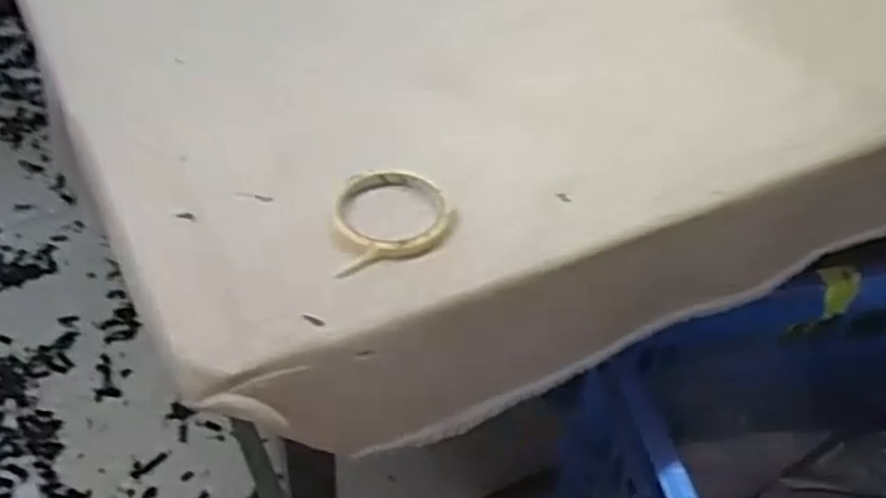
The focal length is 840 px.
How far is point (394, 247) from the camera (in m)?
0.625
